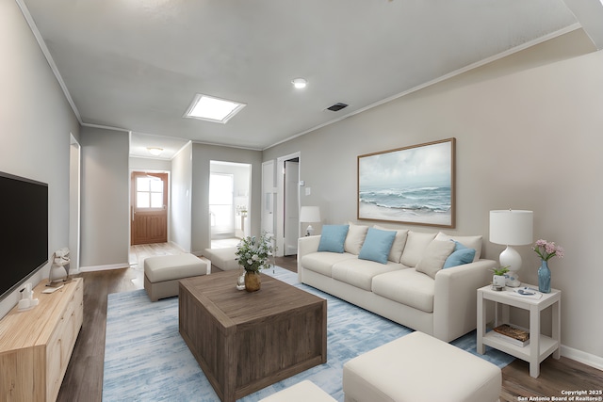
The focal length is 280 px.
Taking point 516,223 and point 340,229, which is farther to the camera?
point 340,229

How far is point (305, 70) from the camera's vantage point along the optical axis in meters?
3.00

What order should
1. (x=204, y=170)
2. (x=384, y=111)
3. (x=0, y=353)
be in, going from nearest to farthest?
1. (x=0, y=353)
2. (x=384, y=111)
3. (x=204, y=170)

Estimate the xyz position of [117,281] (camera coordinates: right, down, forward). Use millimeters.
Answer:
(-2883, 1253, 4426)

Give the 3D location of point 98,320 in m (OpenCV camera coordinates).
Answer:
(-2.10, 1.24, 2.92)

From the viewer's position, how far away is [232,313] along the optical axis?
76.5 inches

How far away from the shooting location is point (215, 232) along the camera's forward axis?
939 centimetres

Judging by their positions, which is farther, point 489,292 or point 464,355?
point 489,292

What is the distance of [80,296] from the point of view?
2.65m

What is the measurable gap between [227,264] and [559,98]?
13.3 ft

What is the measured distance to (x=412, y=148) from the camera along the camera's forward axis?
3.50m

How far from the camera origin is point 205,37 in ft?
7.93

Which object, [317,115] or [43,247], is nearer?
[43,247]

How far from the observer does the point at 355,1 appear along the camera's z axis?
199 centimetres

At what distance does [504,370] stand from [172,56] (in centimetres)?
383

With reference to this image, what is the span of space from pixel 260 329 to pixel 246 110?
3353 mm

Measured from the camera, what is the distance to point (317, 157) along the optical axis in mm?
5227

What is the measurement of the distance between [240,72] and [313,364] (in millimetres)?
2871

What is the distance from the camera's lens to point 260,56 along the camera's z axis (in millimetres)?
2725

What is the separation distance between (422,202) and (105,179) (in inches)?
212

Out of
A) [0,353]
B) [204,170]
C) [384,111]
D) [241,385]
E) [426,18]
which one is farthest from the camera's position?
[204,170]

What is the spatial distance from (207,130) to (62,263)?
3.61 meters

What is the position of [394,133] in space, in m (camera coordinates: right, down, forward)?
(1.24, -0.91, 3.77)
